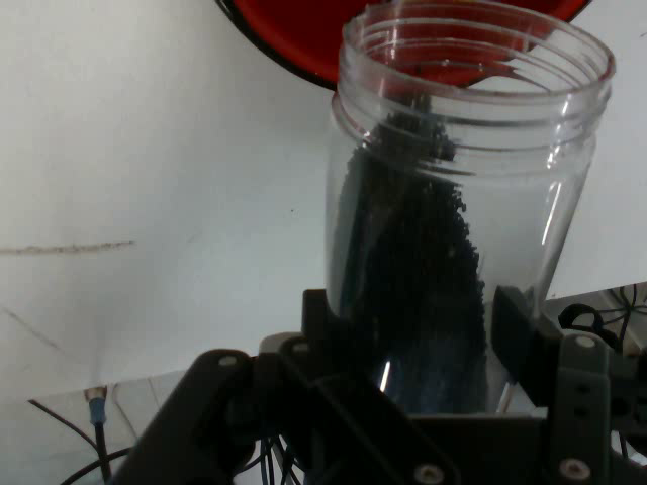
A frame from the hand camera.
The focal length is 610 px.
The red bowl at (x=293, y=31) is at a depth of 0.220 m.
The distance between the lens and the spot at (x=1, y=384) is 0.385 m.
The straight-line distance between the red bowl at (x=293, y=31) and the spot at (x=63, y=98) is 0.117 m.
